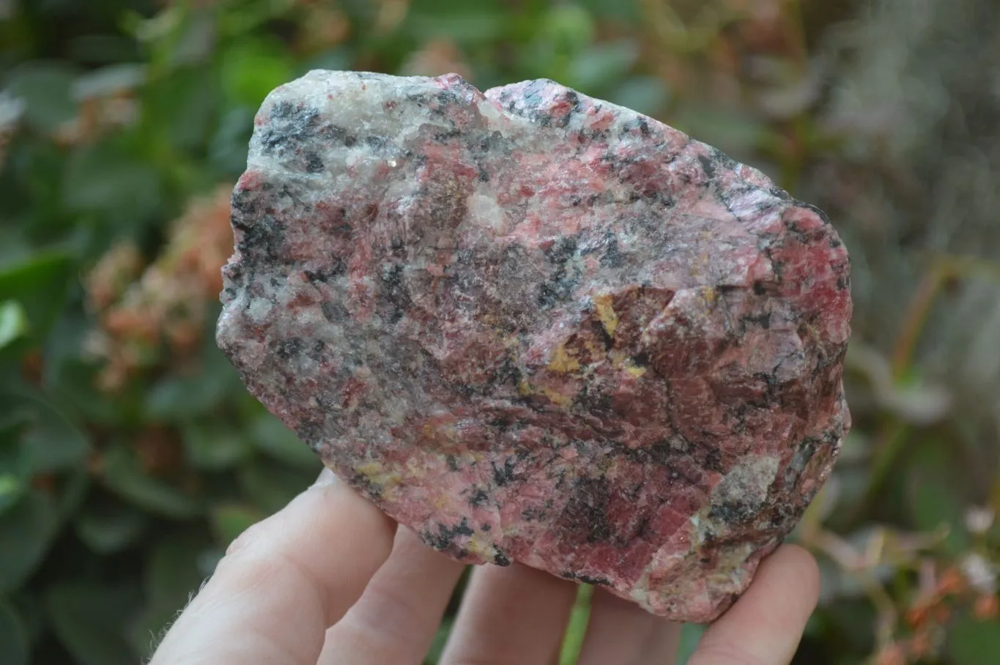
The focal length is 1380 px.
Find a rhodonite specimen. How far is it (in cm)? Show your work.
Position in the image: (543, 326)
Opposite edges: (243, 181), (828, 471)
Size in the image = sqrt((828 - 243)^2 + (471 - 181)^2) = 653 px
Actual size ≈ 10.5 cm
Depth = focal length * actual size / size in the image = 1380 * 10.5 / 653 = 22.2 cm
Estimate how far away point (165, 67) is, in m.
0.32
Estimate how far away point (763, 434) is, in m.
0.22
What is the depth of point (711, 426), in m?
0.22
